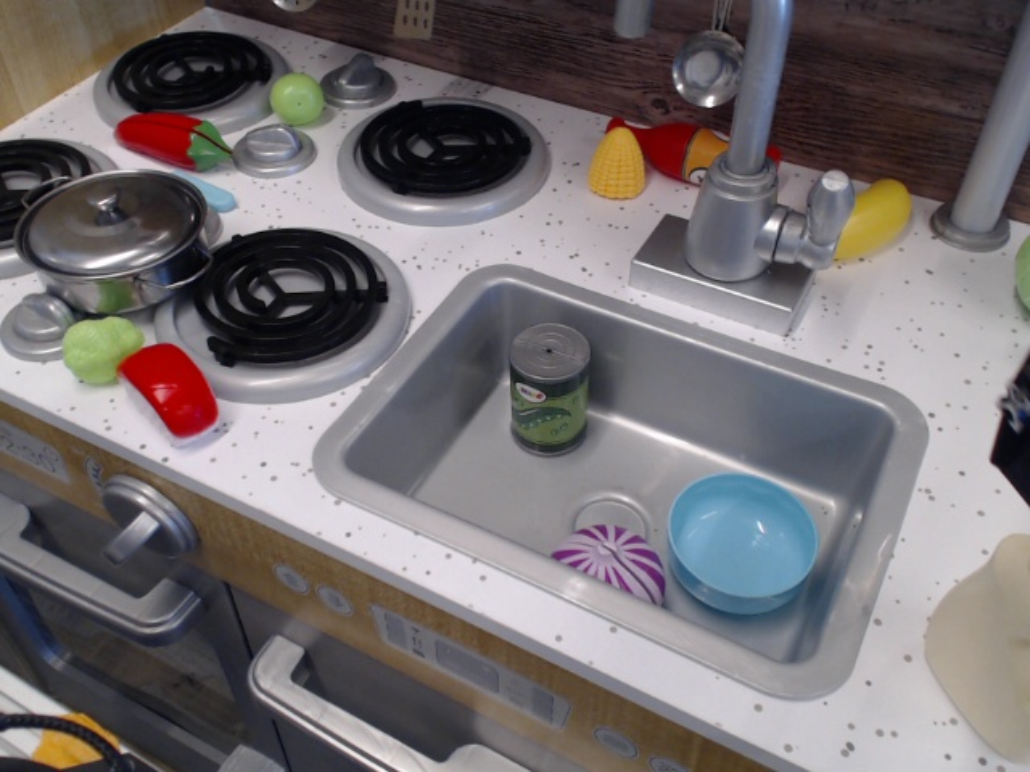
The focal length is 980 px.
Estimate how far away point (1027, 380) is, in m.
0.251
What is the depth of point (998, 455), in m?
0.285
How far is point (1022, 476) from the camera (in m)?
0.281
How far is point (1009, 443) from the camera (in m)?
0.282
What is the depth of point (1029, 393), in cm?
24.8
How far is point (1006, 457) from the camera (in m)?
0.286
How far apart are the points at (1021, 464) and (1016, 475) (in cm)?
0.5
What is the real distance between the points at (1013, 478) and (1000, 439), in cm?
1.5
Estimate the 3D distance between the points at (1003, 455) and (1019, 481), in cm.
0.8
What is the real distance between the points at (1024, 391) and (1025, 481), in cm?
4.4
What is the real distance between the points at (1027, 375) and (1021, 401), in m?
0.014
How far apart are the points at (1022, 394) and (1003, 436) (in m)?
0.034
